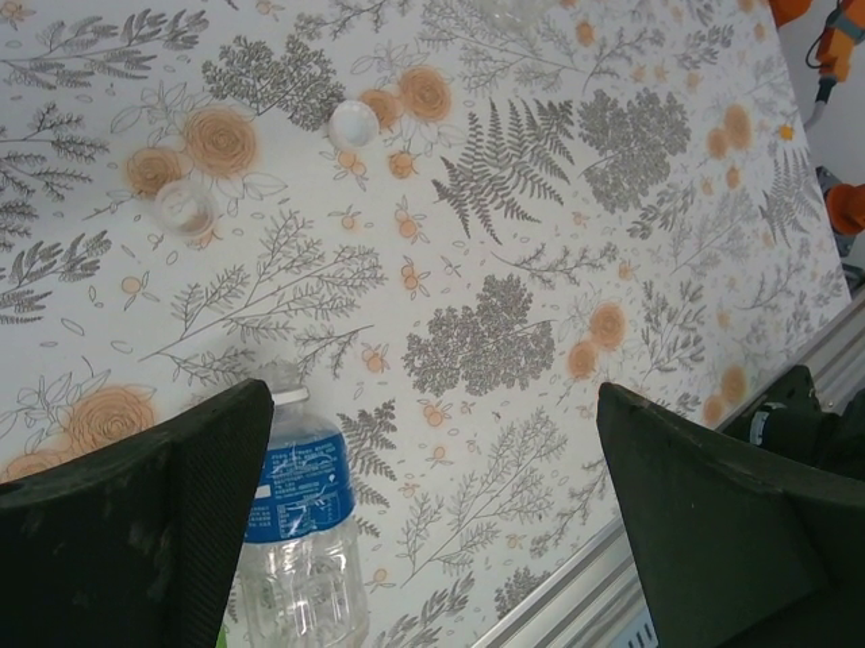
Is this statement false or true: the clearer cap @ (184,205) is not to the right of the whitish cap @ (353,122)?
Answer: True
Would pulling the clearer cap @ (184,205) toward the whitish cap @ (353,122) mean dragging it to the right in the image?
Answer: Yes
